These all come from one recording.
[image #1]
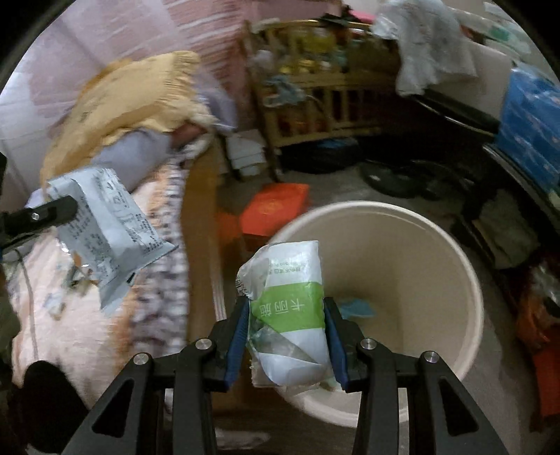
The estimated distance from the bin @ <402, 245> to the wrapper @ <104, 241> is 35.3 centimetres.
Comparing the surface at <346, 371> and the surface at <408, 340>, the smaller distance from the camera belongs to the surface at <346, 371>.
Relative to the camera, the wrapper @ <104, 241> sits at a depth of 12.2 centimetres.
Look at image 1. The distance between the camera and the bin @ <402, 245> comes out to 28.8 centimetres.
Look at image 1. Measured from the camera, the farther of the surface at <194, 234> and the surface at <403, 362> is the surface at <194, 234>.
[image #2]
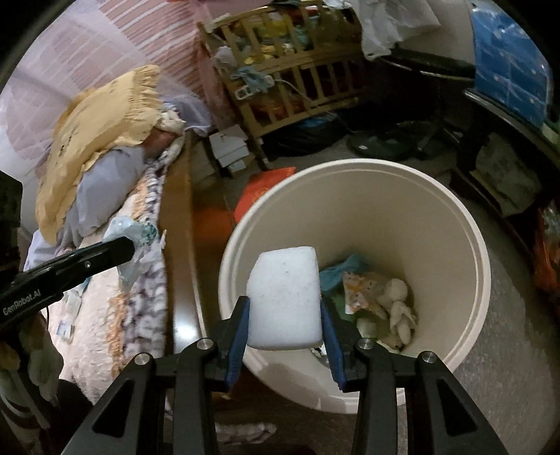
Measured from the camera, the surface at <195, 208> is 34.5 centimetres away.
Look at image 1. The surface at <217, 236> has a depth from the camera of 29.5 centimetres.
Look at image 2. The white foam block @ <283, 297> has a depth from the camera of 11.5 centimetres.
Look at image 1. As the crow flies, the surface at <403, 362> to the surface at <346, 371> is 2.4 centimetres.
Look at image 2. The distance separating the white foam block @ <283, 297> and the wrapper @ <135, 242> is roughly 11.3 centimetres.
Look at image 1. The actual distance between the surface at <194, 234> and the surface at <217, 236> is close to 3.8 centimetres.
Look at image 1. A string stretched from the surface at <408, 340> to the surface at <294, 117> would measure 98.6 centimetres.
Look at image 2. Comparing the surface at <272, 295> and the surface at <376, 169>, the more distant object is the surface at <376, 169>.
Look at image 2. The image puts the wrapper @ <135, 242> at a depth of 13.2 centimetres.
